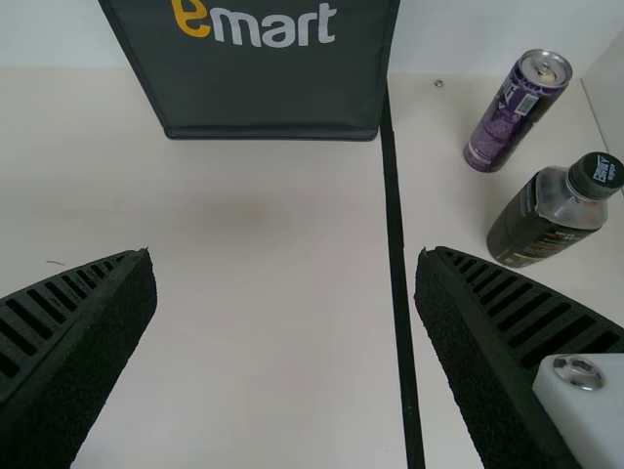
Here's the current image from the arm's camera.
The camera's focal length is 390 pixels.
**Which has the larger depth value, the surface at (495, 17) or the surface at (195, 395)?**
The more distant is the surface at (495, 17).

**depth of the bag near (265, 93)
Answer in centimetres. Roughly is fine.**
Somewhere near 45 cm.

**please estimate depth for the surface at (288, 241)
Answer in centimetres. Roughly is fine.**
It's about 47 cm away.

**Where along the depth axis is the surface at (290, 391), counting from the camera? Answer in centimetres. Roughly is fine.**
The surface at (290, 391) sits about 40 cm away.

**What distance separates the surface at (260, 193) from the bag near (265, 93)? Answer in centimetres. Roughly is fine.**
The distance is about 12 cm.

